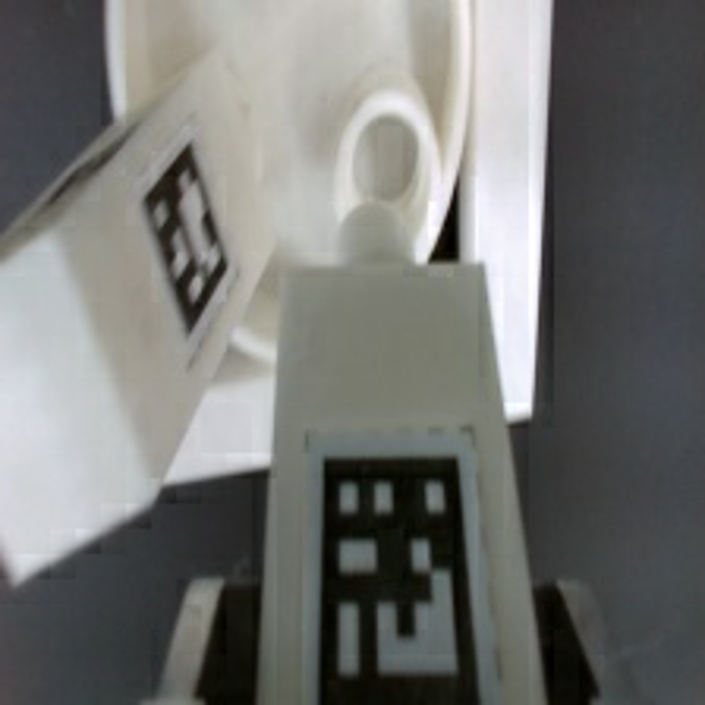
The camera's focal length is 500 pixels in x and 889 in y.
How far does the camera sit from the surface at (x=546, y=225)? ~7.2 inches
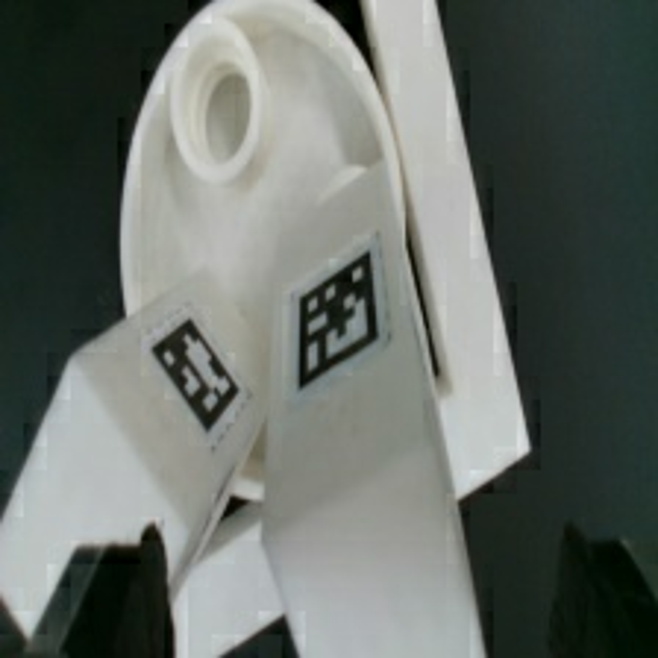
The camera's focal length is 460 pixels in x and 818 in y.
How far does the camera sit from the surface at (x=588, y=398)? ~7.3 inches
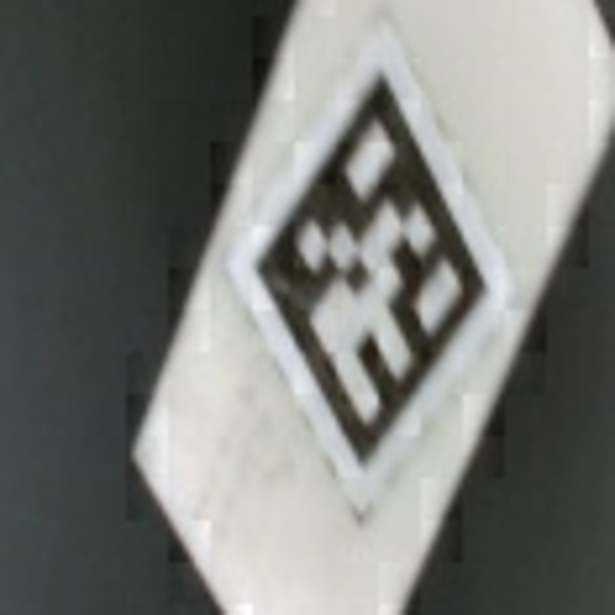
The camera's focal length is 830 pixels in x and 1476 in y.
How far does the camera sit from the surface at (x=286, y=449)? ~4.0 inches
